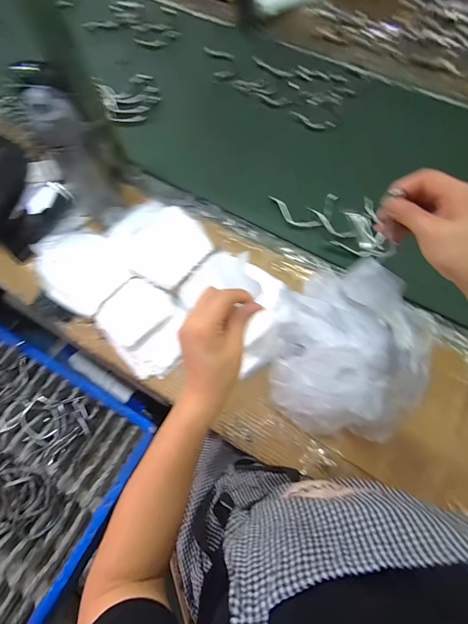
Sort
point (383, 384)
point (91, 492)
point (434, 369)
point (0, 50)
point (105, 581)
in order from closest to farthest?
point (105, 581)
point (383, 384)
point (434, 369)
point (91, 492)
point (0, 50)

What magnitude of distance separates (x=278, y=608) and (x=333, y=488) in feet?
0.53

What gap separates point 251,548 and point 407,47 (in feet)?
3.27

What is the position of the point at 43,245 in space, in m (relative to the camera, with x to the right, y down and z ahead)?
(-0.327, -0.113, 0.537)

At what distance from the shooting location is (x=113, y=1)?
815 mm

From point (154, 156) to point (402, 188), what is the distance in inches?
21.17

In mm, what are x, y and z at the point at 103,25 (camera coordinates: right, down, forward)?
(-335, -734, 802)

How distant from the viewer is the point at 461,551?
211 mm

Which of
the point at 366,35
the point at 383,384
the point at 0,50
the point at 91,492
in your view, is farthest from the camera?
the point at 0,50

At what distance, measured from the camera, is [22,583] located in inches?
23.46

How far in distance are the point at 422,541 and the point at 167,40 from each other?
1.06 m

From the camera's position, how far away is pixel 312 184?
2.005 ft

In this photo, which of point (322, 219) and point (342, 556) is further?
point (322, 219)

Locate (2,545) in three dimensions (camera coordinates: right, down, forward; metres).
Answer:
(-0.458, 0.462, 0.619)

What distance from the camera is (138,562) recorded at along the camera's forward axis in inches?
11.68

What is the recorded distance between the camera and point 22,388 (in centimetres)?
73.8

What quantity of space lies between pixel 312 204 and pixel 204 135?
11.09 inches

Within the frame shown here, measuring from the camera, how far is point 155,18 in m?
0.81

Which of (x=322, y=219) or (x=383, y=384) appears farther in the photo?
(x=322, y=219)

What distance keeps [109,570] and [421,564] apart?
0.862ft

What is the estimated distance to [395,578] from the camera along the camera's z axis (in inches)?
8.04

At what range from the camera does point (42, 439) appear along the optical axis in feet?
2.20

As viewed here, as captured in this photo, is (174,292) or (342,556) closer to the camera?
(342,556)
